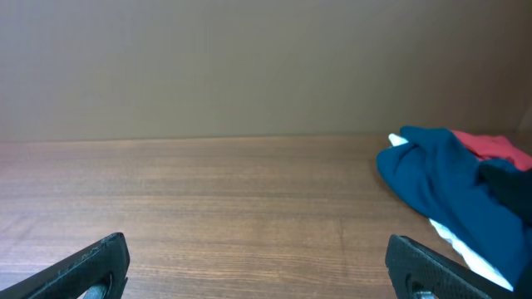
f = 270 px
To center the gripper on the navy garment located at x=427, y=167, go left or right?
Right, that's it.
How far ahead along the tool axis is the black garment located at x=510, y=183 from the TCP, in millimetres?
214 mm from the fingertips.
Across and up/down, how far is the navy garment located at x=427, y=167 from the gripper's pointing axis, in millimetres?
It's 239 mm right and 117 mm down.
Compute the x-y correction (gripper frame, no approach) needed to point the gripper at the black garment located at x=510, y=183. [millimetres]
Move 306 mm right and 106 mm down.
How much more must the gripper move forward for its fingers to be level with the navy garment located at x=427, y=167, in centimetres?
27.7 cm forward.
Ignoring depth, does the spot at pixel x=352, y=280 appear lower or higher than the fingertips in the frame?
The spot at pixel x=352, y=280 is lower in the frame.
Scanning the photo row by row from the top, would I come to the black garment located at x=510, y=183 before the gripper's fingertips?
Yes.
